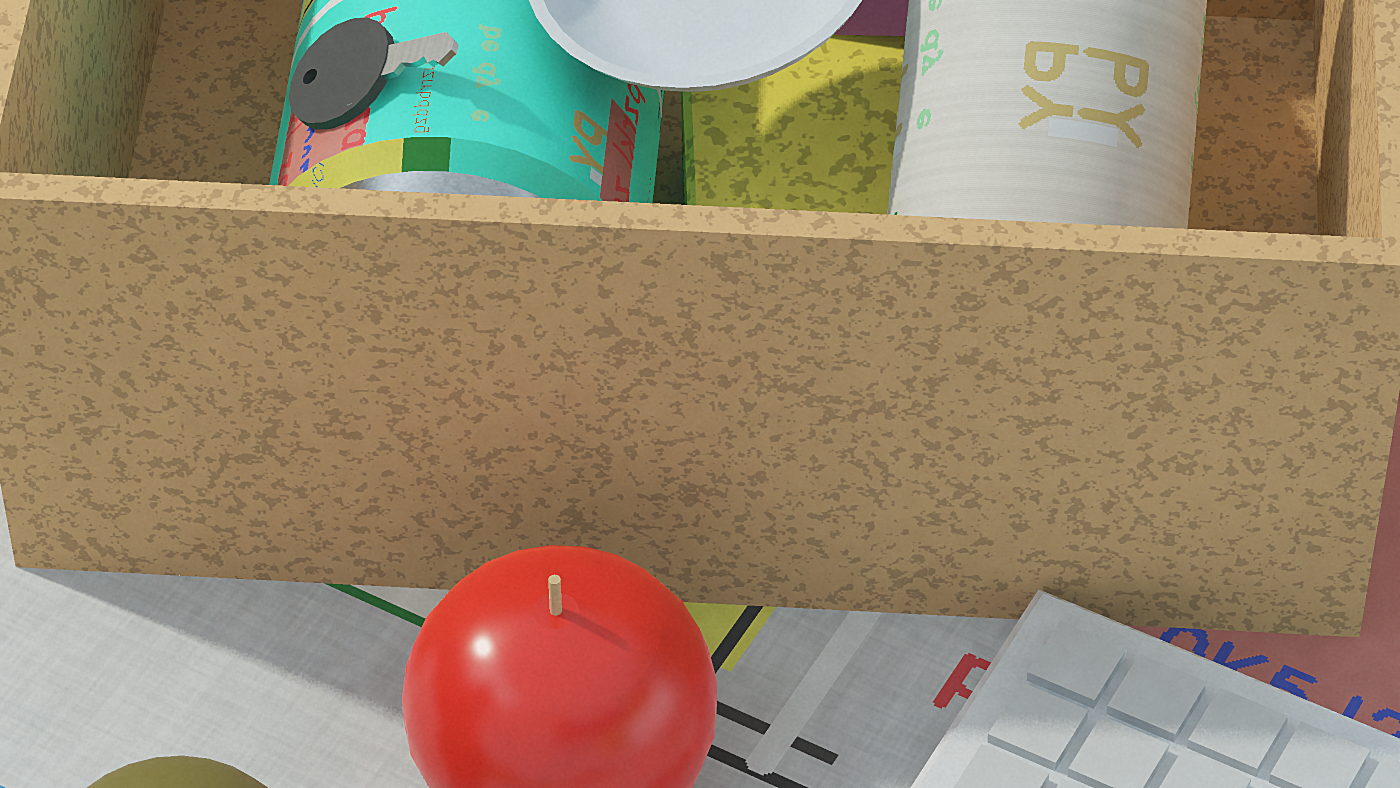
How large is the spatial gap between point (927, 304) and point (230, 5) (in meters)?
0.272

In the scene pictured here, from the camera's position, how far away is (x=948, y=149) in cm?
99.7

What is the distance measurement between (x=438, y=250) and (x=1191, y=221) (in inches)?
9.03

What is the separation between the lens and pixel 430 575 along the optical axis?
40.38 inches

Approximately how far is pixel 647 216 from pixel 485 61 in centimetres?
9.1

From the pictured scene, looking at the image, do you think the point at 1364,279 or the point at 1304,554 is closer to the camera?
the point at 1364,279

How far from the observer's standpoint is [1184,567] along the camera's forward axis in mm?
1005

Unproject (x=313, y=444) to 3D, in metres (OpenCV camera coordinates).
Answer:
(-0.083, 0.011, 0.995)

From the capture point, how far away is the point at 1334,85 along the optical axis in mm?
1070

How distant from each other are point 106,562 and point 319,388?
8.1 centimetres

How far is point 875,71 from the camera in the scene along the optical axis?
1.074 m

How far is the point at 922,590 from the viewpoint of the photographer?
1.017 meters

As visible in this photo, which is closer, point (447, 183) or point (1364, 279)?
point (1364, 279)

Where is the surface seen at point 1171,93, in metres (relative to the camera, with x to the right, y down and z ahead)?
(0.103, -0.065, 1.004)

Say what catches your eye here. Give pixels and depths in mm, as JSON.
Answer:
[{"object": "key", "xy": [356, 69], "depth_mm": 1012}]

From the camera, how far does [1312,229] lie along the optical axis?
1097 millimetres

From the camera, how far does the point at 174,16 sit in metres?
1.147
